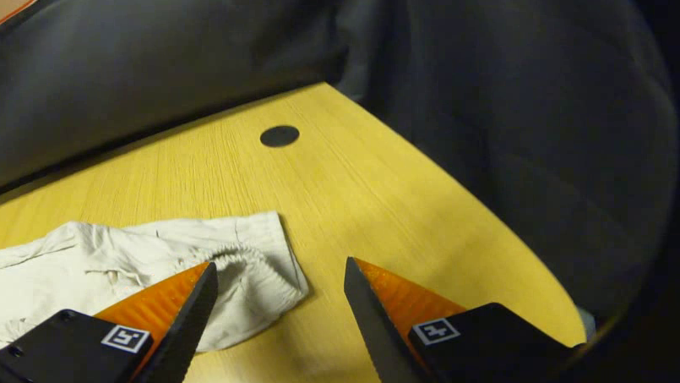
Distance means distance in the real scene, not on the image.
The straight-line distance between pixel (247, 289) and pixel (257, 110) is 13 inches.
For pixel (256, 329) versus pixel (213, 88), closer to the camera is pixel (256, 329).
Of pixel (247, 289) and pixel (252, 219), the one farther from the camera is pixel (252, 219).
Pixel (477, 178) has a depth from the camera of 22 inches.
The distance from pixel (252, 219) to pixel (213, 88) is 10 inches.
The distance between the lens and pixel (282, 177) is 11 inches.
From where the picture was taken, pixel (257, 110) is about 16 inches away.
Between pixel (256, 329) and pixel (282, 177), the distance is 7 inches.
